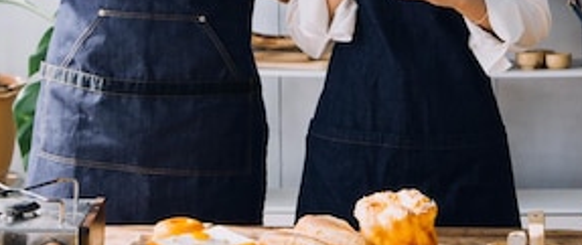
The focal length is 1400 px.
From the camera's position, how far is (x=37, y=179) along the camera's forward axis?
8.97ft

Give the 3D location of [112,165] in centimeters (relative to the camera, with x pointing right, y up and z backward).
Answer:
(-34, -8, -265)

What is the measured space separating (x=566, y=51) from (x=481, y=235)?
248 centimetres

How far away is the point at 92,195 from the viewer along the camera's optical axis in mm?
2645

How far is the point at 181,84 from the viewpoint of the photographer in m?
2.64

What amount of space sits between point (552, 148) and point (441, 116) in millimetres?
2203

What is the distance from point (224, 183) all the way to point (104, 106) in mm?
272

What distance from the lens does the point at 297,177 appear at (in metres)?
4.79

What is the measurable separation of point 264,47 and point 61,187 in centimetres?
187

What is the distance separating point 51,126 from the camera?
106 inches

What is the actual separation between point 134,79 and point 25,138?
167 cm

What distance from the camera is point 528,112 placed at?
186 inches

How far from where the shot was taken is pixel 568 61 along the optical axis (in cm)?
430

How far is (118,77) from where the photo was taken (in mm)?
2638

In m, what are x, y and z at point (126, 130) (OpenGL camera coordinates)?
(-0.31, -0.02, -2.63)

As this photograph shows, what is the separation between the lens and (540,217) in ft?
6.85

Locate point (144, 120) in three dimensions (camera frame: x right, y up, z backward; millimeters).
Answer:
(-275, 4, -2634)

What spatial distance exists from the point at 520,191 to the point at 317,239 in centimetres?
274
